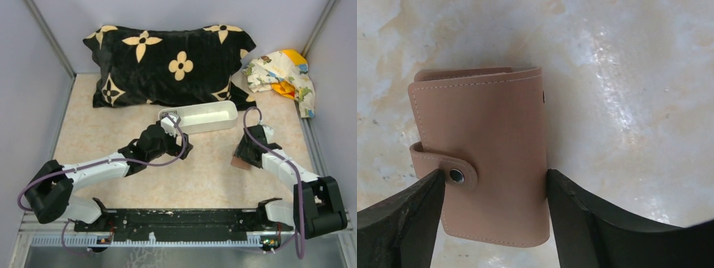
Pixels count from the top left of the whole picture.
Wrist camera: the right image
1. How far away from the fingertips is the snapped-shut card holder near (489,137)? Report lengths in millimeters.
31 mm
